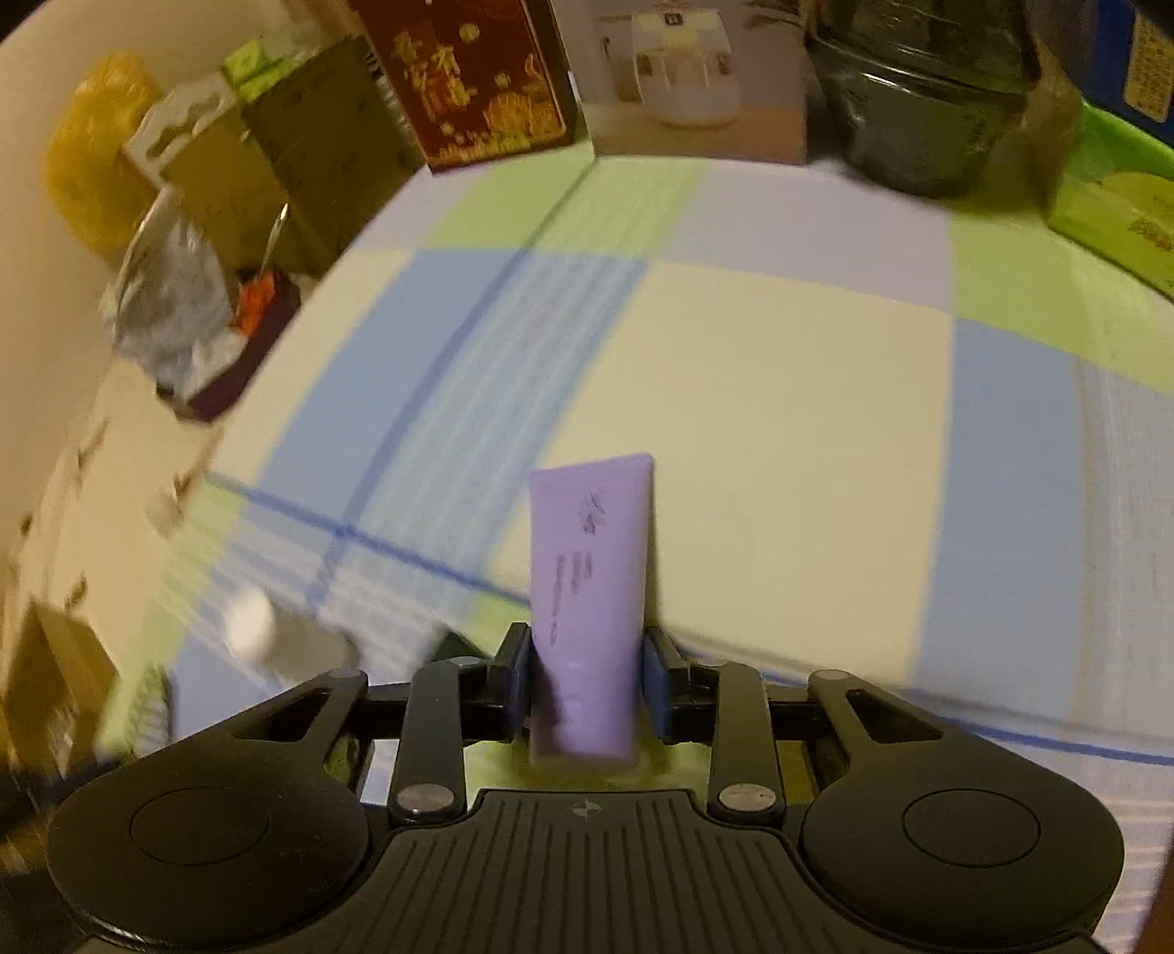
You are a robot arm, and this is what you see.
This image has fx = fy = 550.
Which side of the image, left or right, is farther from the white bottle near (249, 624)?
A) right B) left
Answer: A
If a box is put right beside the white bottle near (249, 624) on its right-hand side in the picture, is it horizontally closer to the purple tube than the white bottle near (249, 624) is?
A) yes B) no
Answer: A
